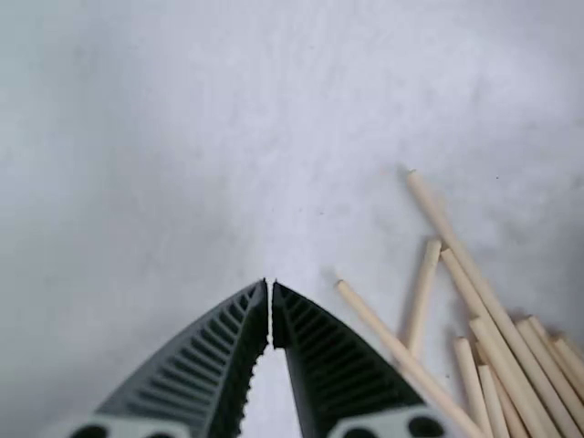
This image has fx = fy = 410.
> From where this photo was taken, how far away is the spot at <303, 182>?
around 16 centimetres
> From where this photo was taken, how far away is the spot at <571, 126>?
around 16 centimetres
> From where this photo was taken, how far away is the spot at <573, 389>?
around 15 centimetres
